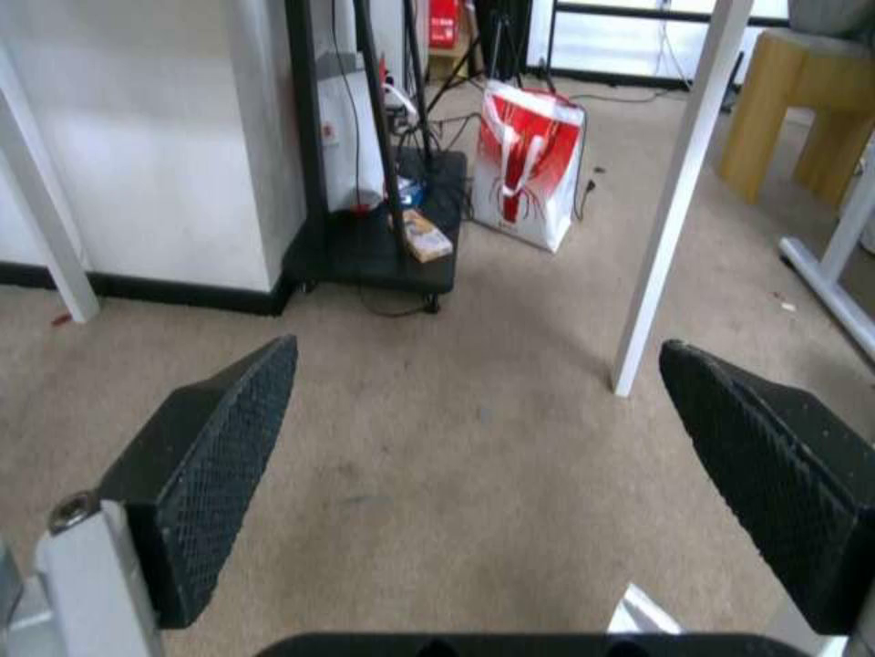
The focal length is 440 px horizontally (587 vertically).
Give me the width of the bag at [530, 147], please. (in metres) Just the number.
0.30
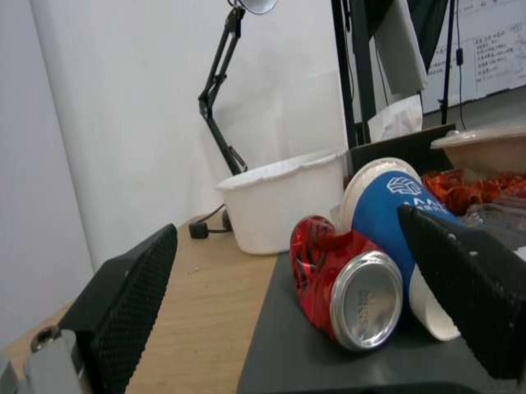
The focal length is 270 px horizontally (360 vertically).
Give me the width of the crushed red can at [348, 280], please. (in metres) Just the number.
0.07
